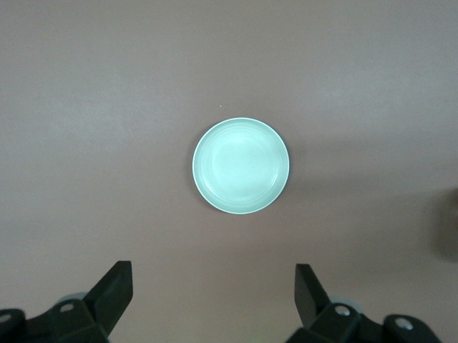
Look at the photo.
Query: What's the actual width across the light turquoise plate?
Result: 18 cm
